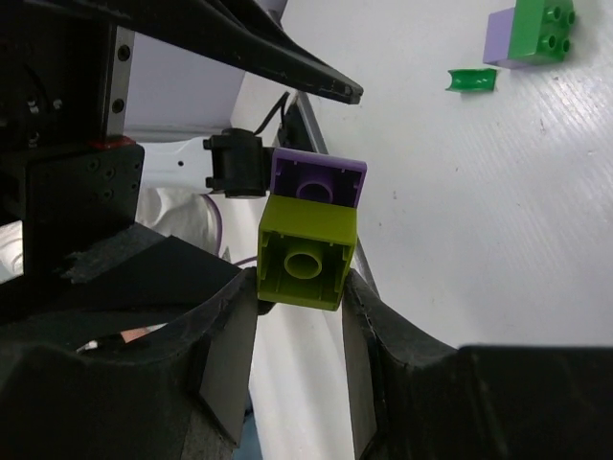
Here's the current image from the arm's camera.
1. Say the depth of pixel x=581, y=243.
About 0.241 m
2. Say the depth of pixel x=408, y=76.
About 0.367 m
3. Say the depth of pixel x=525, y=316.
About 0.279 m
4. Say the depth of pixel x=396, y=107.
About 0.386 m
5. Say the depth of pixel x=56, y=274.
About 0.137 m
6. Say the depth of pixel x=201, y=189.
About 0.461 m
